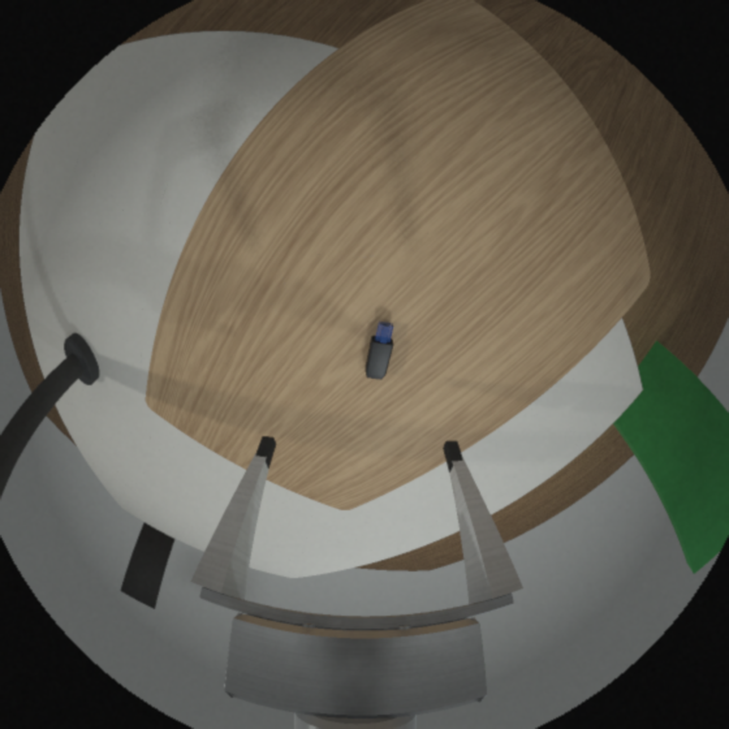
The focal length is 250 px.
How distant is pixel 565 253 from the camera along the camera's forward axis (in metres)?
0.16

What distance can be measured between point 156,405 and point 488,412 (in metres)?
0.44

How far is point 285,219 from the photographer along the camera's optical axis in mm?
155

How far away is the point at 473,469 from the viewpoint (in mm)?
332

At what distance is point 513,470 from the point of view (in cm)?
34.6

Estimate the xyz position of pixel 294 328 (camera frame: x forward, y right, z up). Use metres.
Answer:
(0.206, -0.059, 0.030)

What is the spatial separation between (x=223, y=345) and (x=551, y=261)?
31.3 cm

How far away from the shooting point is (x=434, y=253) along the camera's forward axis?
170 mm

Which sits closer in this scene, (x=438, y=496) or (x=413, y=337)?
(x=413, y=337)

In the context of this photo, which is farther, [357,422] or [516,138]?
[357,422]

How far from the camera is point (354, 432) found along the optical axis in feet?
0.91

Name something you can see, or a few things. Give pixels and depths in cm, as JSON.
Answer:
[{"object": "plug", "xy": [379, 352], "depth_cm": 20.4}]

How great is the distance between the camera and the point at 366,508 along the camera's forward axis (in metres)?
0.40

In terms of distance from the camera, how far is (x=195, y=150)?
4.46 inches

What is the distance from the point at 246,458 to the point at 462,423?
297mm

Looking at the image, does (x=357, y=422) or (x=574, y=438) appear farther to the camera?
(x=574, y=438)

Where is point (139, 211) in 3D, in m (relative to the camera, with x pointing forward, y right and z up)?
(0.133, -0.208, 0.142)

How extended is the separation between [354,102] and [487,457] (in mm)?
424
